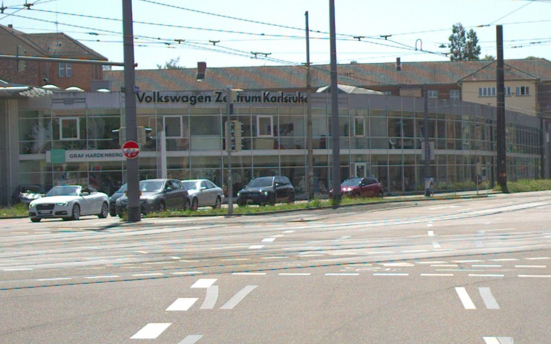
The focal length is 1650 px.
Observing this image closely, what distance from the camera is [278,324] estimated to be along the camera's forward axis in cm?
1714

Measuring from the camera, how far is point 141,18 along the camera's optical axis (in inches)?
2207

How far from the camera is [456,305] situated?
19165mm

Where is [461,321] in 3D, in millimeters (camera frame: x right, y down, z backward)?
(1977, 1579, -17390)

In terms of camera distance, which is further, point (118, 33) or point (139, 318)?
point (118, 33)

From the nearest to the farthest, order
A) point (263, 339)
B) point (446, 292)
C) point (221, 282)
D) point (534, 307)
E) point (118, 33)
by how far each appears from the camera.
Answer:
point (263, 339) < point (534, 307) < point (446, 292) < point (221, 282) < point (118, 33)

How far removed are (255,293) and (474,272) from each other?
4.74m

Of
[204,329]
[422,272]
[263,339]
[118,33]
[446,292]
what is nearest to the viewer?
[263,339]

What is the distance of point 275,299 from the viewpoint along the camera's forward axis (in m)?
20.1

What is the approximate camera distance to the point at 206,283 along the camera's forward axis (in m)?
22.3

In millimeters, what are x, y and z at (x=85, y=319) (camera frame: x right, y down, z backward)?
(-2063, 1592, -17900)

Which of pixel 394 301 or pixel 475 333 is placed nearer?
pixel 475 333

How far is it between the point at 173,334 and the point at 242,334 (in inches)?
27.2

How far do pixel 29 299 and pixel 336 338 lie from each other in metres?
5.66

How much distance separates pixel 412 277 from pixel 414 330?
701cm

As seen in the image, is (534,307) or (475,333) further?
(534,307)

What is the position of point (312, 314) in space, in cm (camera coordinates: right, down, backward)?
(42, 159, -1834)

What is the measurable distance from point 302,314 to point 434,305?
1763 mm

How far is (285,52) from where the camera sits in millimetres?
56312

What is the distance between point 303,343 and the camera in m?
15.4

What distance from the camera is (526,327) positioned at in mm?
16711

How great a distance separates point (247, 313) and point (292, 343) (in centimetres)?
312

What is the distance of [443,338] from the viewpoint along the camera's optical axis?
1580cm
